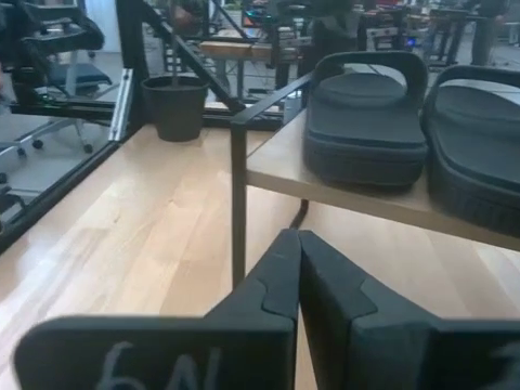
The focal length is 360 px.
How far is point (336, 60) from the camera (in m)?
0.343
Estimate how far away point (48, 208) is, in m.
0.449
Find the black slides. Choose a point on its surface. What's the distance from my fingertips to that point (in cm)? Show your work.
Where the fingertips would meet: pixel (296, 256), depth ≈ 10.9 cm
Black slides: pixel (366, 108), depth ≈ 26.2 cm
Forward = object depth - fingertip depth = 26.2 - 10.9 = 15.3 cm
Right of the fingertips ≈ 6.7 cm
Down from the fingertips ≈ -8.4 cm
Distance = √(forward² + right² + down²) = √(15.3² + 6.7² + (-8.4)²) = 18.7 cm
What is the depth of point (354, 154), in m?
0.204
